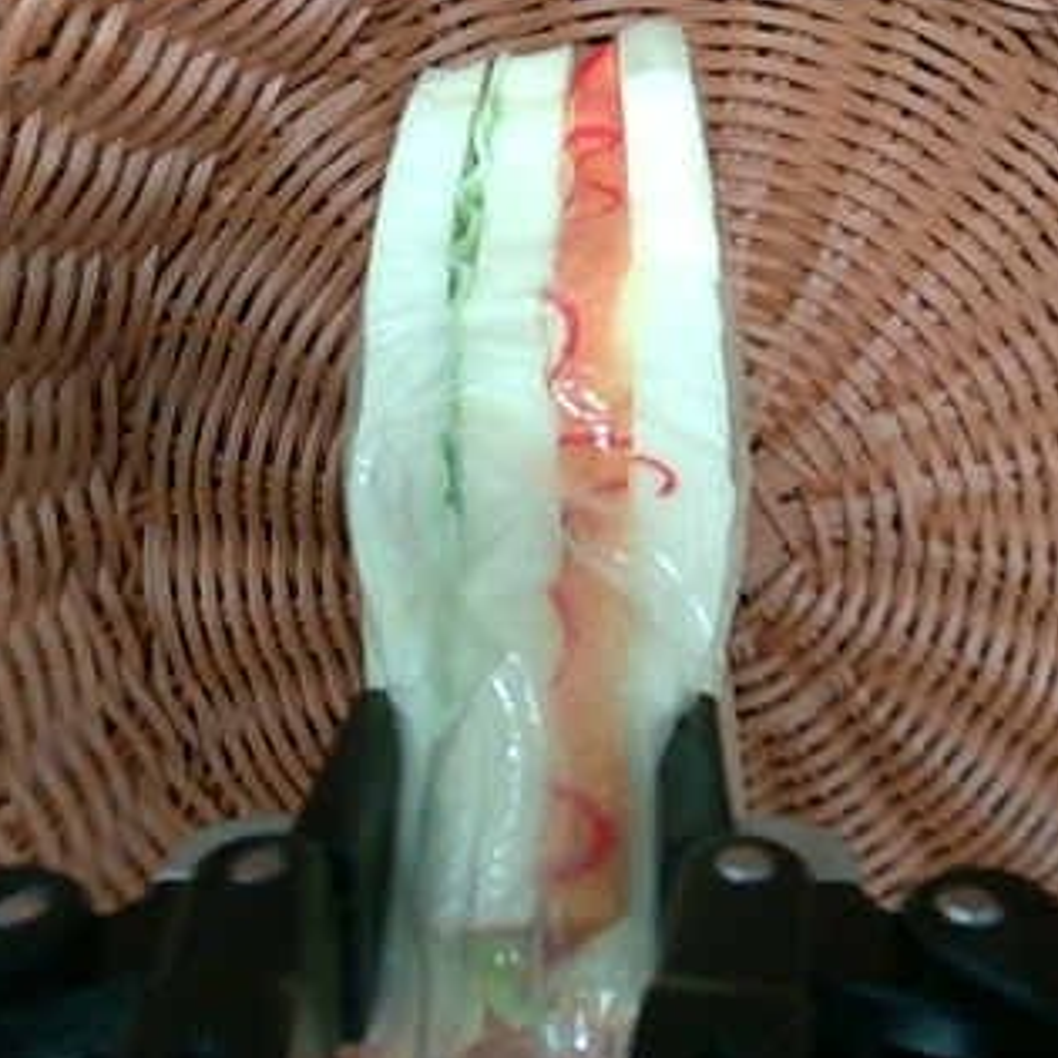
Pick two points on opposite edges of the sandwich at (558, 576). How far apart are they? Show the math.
Real size: about 4.6 cm
Opposite edges: (357, 576), (737, 576)
Size in pixels = 737 - 357 = 380 px
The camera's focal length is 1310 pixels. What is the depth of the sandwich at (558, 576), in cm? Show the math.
Distance from the camera = focal length * real size / size in pixels = 1310 * 4.6 / 380 = 15.9 cm
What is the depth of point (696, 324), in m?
0.167
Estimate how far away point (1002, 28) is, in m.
0.245
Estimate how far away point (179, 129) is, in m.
0.226
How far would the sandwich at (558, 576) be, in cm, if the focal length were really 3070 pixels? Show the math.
Distance from the camera = focal length * real size / size in pixels = 3070 * 4.6 / 380 = 37.2 cm
